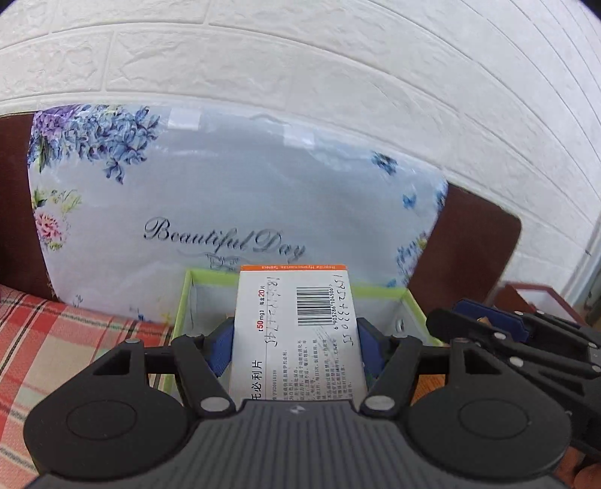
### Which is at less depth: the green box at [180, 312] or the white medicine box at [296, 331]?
white medicine box

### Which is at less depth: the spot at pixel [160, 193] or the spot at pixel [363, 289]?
spot at pixel [160, 193]

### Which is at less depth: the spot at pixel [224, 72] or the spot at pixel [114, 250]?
spot at pixel [224, 72]

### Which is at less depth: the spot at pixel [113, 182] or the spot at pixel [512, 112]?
spot at pixel [113, 182]

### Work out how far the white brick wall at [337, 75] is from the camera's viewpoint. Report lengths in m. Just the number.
0.232

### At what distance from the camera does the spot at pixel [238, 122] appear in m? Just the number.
0.229

